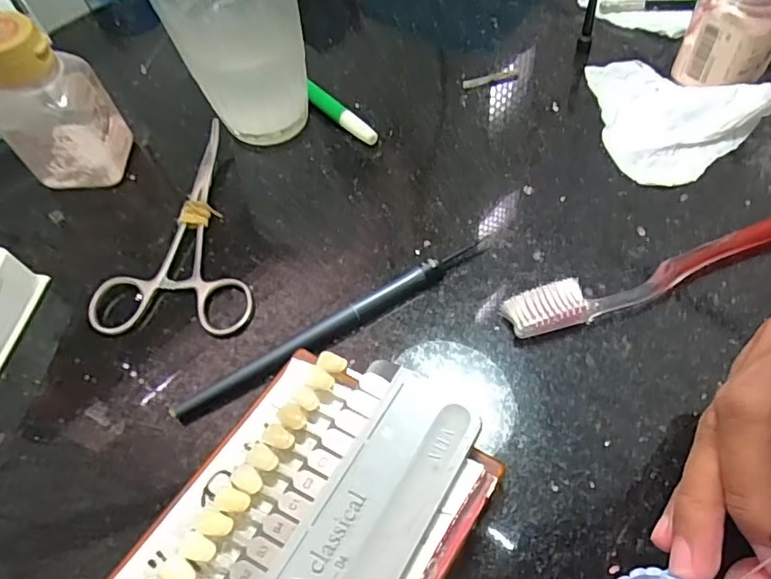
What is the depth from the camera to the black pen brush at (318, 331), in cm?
24.3
